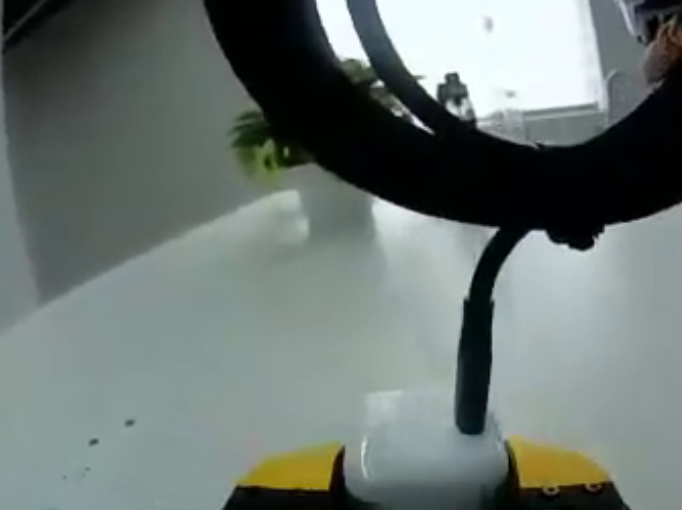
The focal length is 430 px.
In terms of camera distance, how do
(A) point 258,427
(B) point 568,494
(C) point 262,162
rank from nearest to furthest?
1. (B) point 568,494
2. (A) point 258,427
3. (C) point 262,162

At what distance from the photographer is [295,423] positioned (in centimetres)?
25.6

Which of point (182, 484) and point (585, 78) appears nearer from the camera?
point (182, 484)

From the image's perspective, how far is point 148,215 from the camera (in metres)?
2.150

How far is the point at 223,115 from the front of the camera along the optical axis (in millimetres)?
2030

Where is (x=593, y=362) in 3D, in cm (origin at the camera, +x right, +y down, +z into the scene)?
(15.7, 7.0, 23.4)

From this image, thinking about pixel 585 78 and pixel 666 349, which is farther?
pixel 585 78

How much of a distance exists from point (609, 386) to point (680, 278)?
17.7 cm

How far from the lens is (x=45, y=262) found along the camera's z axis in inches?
87.00

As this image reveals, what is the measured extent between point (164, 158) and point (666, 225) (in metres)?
2.153

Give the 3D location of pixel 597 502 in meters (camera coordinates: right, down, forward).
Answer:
(0.049, 0.052, 0.066)

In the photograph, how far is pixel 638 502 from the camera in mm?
126

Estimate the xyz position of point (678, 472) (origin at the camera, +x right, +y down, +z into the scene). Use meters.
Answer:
(0.144, 0.100, 0.129)

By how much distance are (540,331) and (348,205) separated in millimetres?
536

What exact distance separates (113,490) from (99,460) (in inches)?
1.69

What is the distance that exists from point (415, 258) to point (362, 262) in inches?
2.87

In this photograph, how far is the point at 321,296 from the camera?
473 millimetres

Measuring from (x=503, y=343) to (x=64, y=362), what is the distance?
47.8cm

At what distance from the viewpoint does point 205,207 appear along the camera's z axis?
2159 mm

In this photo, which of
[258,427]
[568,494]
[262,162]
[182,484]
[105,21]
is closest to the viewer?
[568,494]

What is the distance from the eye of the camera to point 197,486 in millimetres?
211

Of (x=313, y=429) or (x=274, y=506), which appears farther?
(x=313, y=429)

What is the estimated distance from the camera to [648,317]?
0.258 meters
